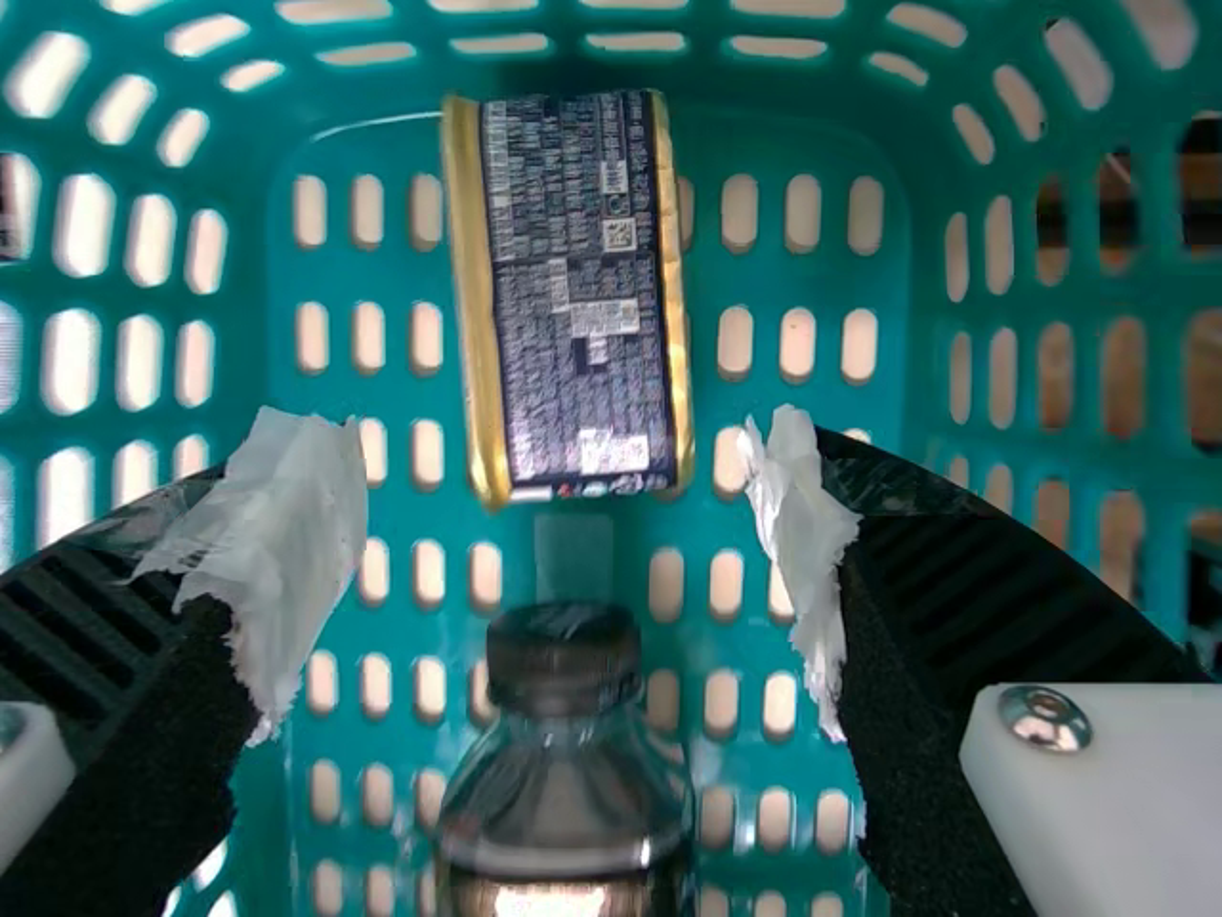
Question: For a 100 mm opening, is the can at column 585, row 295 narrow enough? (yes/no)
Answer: yes

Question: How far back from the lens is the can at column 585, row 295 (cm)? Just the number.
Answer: 17.3

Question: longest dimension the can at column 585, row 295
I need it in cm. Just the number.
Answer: 9.2

